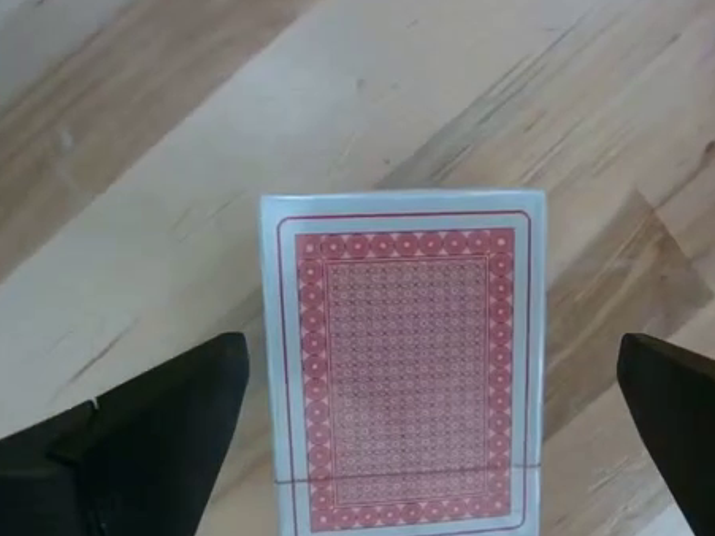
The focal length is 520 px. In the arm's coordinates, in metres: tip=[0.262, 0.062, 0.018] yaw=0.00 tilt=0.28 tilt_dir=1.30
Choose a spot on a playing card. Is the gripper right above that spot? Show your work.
Playing card: pixel (403, 359)
Spot straight below the gripper: (430, 344)
Offset right in the picture ≈ -0.006 m
Offset up in the picture ≈ -0.003 m
Picture right, in the arm's axes = (cos(yaw), sin(yaw)) = (cos(0.00), sin(0.00)) = (1.000, 0.000)
Picture up, in the arm's axes = (-sin(yaw), cos(yaw)) = (0.000, 1.000)
Move = offset right × picture right + offset up × picture up = -0.006 × (1.000, 0.000) + (-0.003) × (0.000, 1.000) = (-0.006, -0.003) m
New position = tip + move = (0.262, 0.062) + (-0.006, -0.003) = (0.256, 0.059) m
Distance to move = √((-0.006)² + (-0.003)²) = 0.007 m
Lined up (within 0.02 m)? 0.007 < 0.02, so yes
